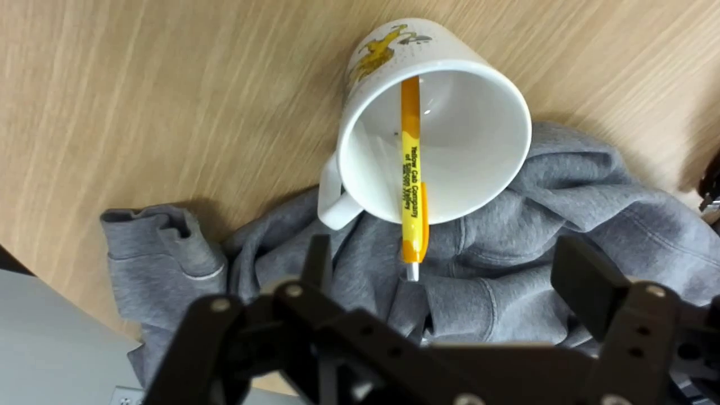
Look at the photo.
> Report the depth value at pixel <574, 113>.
Approximately 11.6 inches.
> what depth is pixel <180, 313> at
Close to 13.9 inches.
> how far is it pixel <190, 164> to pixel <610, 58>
roughly 11.4 inches
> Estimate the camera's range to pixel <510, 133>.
Maybe 7.7 inches.
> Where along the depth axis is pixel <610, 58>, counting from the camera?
That's 10.5 inches.
